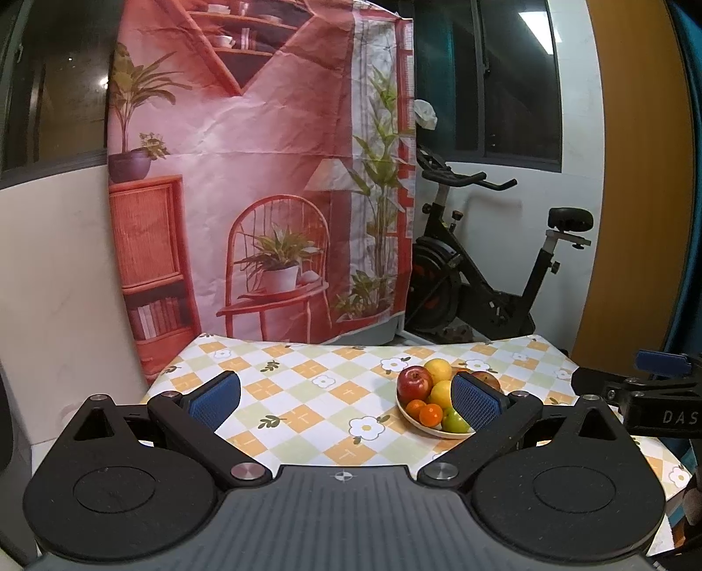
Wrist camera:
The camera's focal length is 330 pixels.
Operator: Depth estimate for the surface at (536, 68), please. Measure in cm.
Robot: 117.4 cm
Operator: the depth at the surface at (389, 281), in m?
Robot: 1.500 m
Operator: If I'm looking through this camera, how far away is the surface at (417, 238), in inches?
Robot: 63.6 in
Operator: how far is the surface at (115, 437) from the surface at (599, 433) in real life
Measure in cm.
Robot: 12.9 cm
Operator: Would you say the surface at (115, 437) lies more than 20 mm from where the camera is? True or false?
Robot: true
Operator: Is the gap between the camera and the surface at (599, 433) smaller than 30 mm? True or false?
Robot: false
